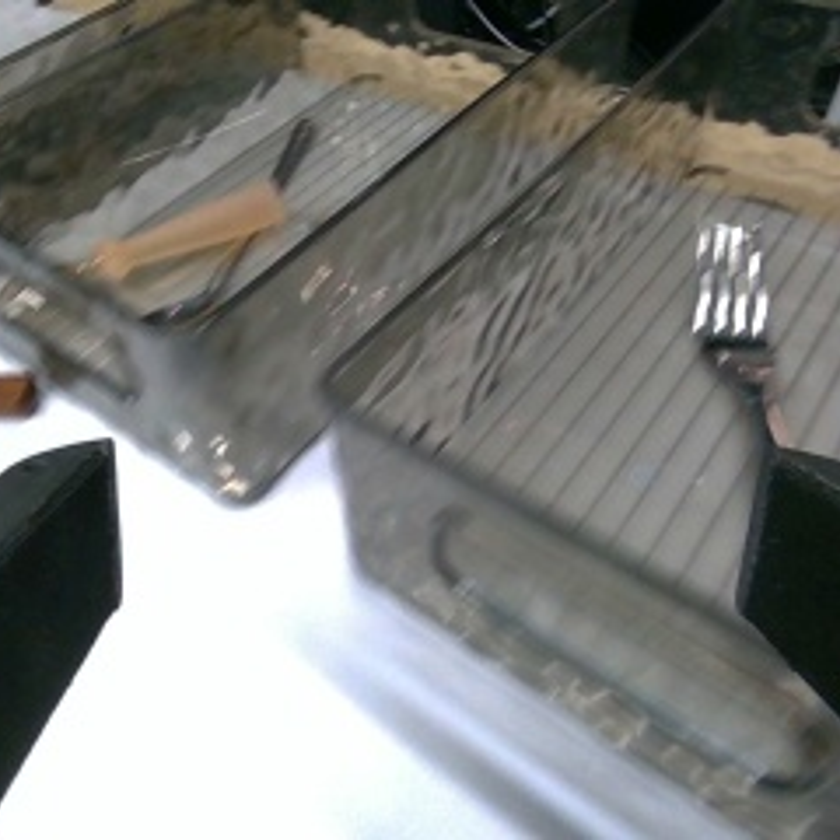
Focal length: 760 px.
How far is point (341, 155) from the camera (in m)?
0.370
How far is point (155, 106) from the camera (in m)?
0.360
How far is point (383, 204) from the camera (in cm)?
22.3
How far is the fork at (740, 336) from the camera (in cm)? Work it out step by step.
True size: about 2.2 cm
Opposite edges: (703, 342), (765, 333)
Apparent size = sqrt((765 - 703)^2 + (342 - 333)^2) = 63 px
Depth = focal length * true size / apparent size = 760 * 2.2 / 63 = 26.5 cm
